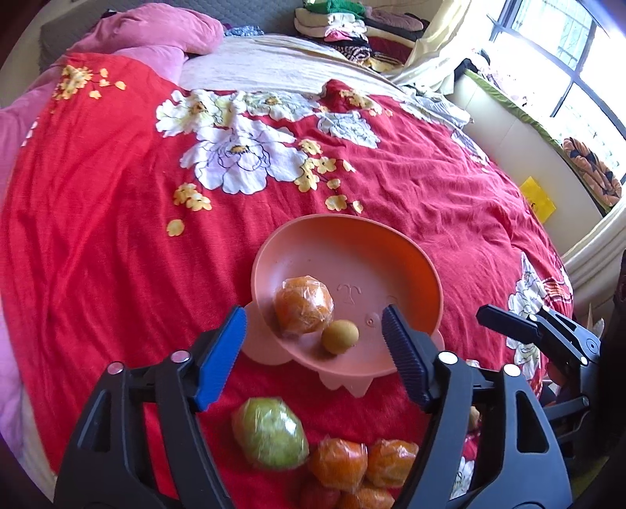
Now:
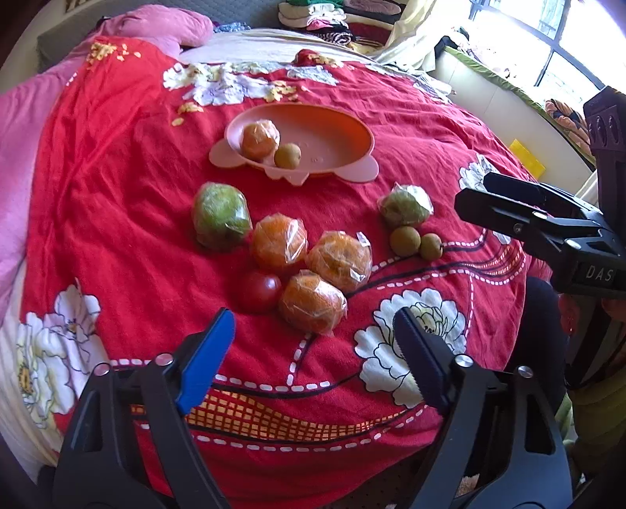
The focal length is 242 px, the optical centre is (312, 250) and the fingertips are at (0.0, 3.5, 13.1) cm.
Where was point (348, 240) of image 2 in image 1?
[405, 459]
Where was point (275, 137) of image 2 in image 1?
[330, 313]
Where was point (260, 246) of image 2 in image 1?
[325, 481]
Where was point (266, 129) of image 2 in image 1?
[315, 301]
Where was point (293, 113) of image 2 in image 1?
[340, 230]
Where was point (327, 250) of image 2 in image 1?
[386, 473]
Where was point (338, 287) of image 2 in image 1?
[389, 492]
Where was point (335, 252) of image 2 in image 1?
[394, 472]
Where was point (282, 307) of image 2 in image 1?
out of view
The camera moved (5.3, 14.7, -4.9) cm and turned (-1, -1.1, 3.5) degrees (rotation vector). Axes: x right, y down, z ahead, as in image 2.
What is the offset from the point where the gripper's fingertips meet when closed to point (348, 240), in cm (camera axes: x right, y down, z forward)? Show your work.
Same point in image 1: (405, 459)
Lens distortion: too large to triangulate
Estimated depth ≈ 16.2 cm
Right of the camera = (x − centre x) × depth / focal length = (348 − 312) × 16.2 / 242 = 2.4 cm
Down from the camera = (y − centre y) × depth / focal length = (240 − 250) × 16.2 / 242 = -0.7 cm
Offset = (right, down, depth) − fingertips = (2.4, -0.7, 16.2) − (0.0, 3.5, 13.1) = (2.4, -4.2, 3.1) cm
Would the fingertips close on that exact spot? no
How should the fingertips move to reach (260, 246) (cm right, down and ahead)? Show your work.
Same point in image 1: (325, 481)
Lens distortion: too large to triangulate
Estimated depth ≈ 15.2 cm
Right of the camera = (x − centre x) × depth / focal length = (260 − 312) × 15.2 / 242 = -3.3 cm
Down from the camera = (y − centre y) × depth / focal length = (246 − 250) × 15.2 / 242 = -0.3 cm
Offset = (right, down, depth) − fingertips = (-3.3, -0.3, 15.2) − (0.0, 3.5, 13.1) = (-3.3, -3.8, 2.1) cm
Would the fingertips close on that exact spot? no
